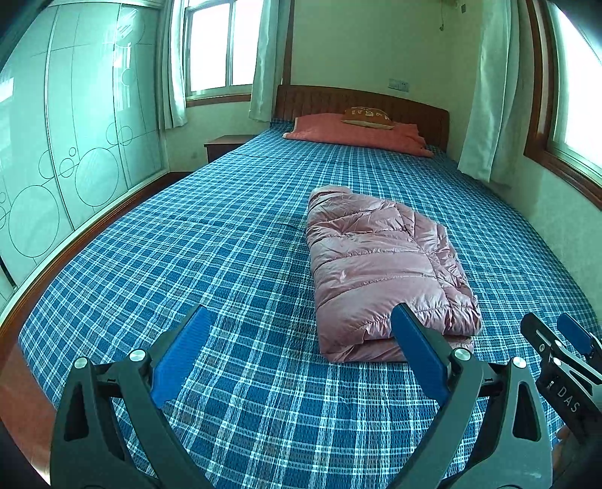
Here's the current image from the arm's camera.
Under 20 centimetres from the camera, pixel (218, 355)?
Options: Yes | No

No

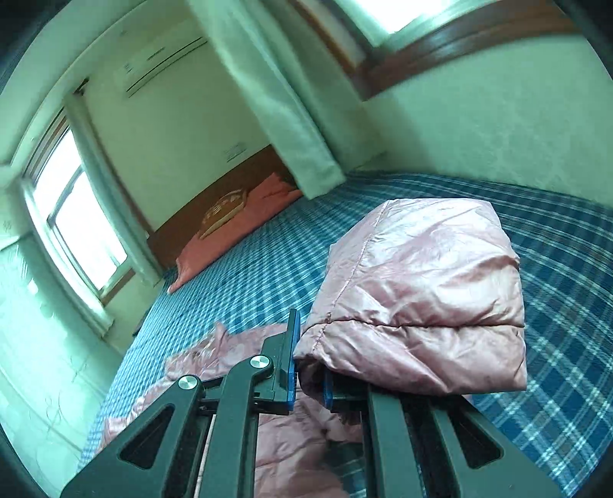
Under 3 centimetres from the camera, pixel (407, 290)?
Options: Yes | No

No

